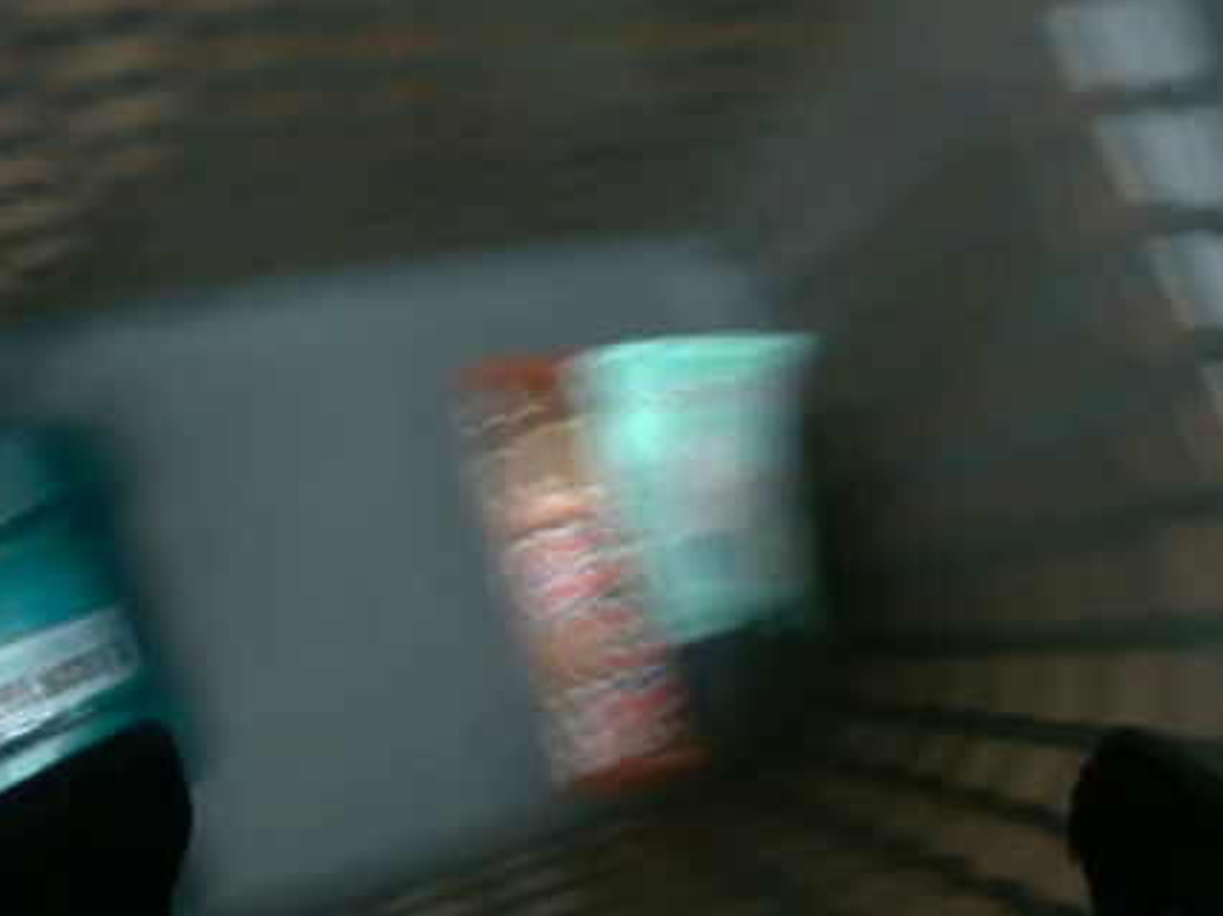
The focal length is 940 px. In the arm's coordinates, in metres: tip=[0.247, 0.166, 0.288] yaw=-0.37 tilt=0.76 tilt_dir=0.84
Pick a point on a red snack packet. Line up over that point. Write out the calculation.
Red snack packet: at (615, 710)
Spot straight below the gripper: (390, 708)
Offset right in the image: about 0.082 m
Offset up in the image: about 0.000 m
Image right, in the arm's axes = (cos(yaw), sin(yaw)) = (cos(-0.37), sin(-0.37)) = (0.932, -0.362)
Image up, in the arm's axes = (-sin(yaw), cos(yaw)) = (0.362, 0.932)
Move = offset right * image right + offset up * image up = 0.082 * (0.932, -0.362) + 0.000 * (0.362, 0.932) = (0.076, -0.030) m
Goal = tip + move = (0.247, 0.166) + (0.076, -0.030) = (0.323, 0.136) m
Length of the move = sqrt(0.076^2 + (-0.030)^2) = 0.082 m
Lined up before the move (within 0.02 m)? 0.082 >= 0.02, so no
